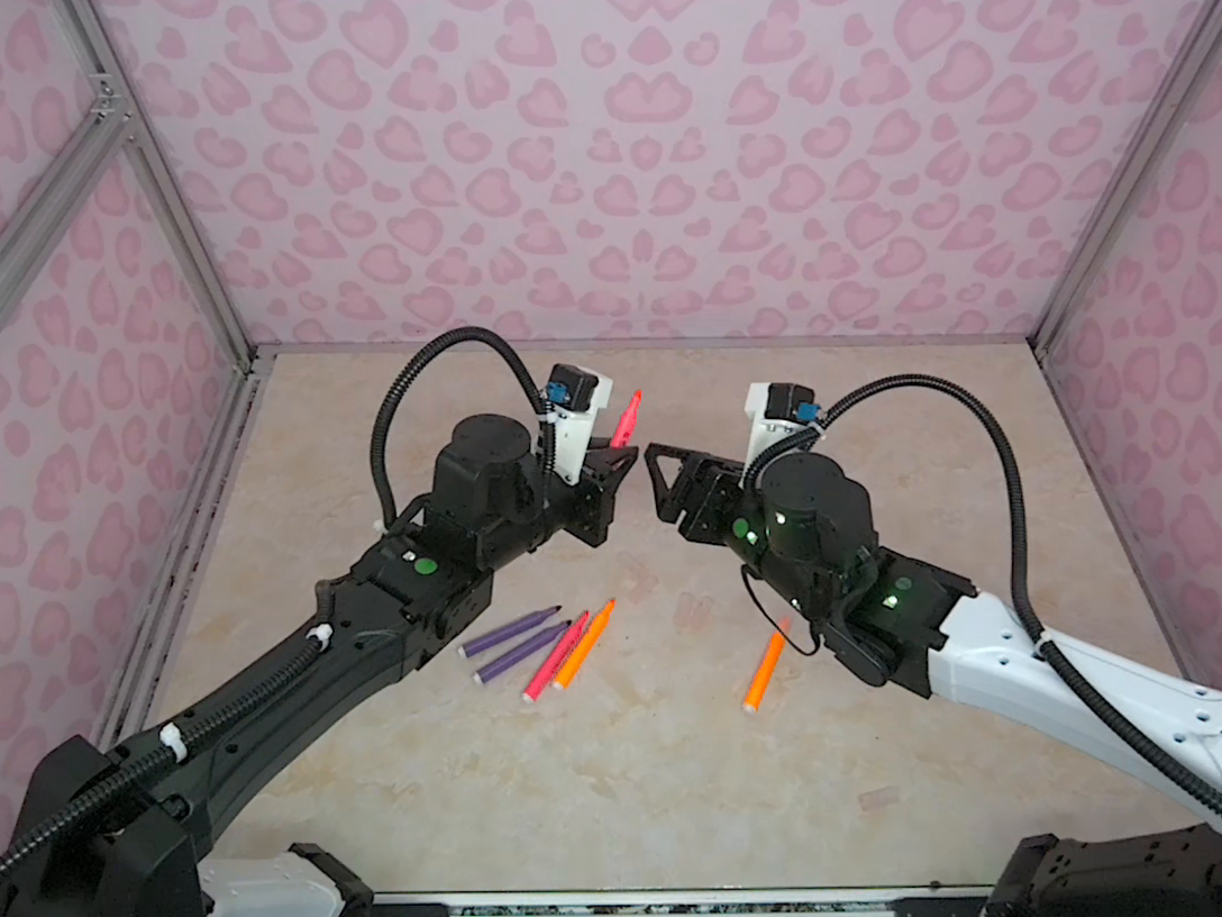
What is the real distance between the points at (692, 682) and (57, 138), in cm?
87.8
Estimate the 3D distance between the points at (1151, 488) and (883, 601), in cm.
68.9
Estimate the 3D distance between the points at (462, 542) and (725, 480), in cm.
21.0
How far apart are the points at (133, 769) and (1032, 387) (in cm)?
117.1
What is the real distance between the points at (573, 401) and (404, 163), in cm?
53.5
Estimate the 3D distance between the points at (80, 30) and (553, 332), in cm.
66.2
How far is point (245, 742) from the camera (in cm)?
45.6
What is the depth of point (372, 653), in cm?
52.6
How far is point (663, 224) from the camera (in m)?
1.11
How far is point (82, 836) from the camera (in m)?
0.46
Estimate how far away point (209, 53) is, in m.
0.93
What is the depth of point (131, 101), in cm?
94.7
